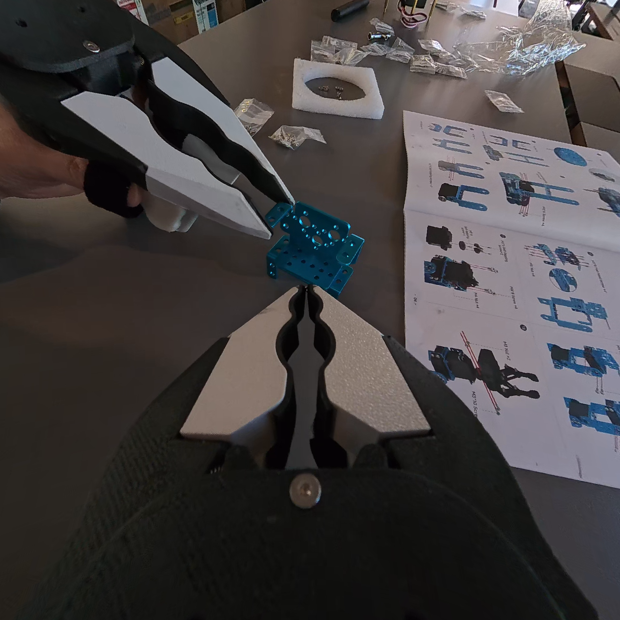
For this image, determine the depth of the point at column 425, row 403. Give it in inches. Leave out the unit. 2.8
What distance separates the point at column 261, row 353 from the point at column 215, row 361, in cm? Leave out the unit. 1.5
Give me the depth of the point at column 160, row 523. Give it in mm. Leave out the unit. 46
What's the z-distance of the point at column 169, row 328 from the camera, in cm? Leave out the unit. 17.5
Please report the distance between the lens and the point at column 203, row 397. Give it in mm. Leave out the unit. 73
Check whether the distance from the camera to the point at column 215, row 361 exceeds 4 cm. Yes
